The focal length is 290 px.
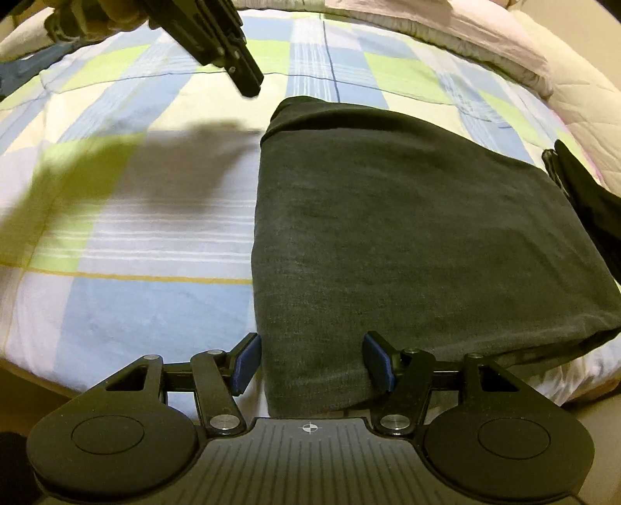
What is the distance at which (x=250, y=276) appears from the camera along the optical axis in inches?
8.06

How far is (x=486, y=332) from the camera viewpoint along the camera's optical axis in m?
0.147

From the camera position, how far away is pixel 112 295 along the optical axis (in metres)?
0.181

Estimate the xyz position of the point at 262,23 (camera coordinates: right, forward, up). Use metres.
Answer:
(-0.092, 0.471, 0.557)

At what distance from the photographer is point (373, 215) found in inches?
7.06

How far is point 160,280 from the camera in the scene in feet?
0.632

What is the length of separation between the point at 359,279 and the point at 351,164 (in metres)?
0.088

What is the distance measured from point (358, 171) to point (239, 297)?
12.2cm

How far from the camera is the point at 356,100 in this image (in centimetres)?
34.1

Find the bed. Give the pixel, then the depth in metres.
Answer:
[128,241], 0.202 metres

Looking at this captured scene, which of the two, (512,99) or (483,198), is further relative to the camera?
(512,99)

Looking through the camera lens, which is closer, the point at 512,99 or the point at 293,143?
the point at 293,143

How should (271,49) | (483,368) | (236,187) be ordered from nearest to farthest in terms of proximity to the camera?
(483,368) → (236,187) → (271,49)

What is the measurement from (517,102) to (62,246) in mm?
901

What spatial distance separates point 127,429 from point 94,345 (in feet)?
0.533

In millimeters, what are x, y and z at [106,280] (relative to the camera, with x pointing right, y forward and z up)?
(-152, 185, -8)

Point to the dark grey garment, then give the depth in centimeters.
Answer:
[419, 241], 17.4 centimeters

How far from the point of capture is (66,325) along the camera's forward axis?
0.163m

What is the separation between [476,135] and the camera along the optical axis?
358 millimetres
